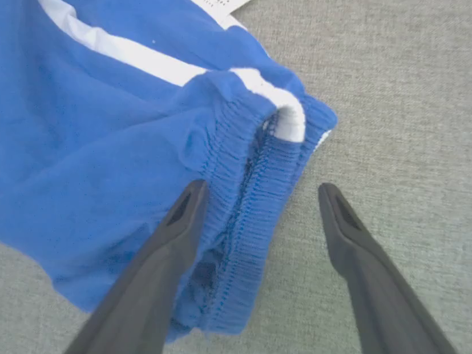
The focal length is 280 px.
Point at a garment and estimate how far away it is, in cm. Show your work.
Pixel: (83, 96)
Edges: (4, 242), (194, 0)
Span in pixels = sqrt((194 - 4)^2 + (242 - 0)^2) = 308 px
True span: about 14.4 cm
Distance = focal length * true span / span in pixels = 280 * 14.4 / 308 = 13.1 cm
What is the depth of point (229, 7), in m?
0.14
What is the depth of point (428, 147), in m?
0.12
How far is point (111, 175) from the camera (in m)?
0.12
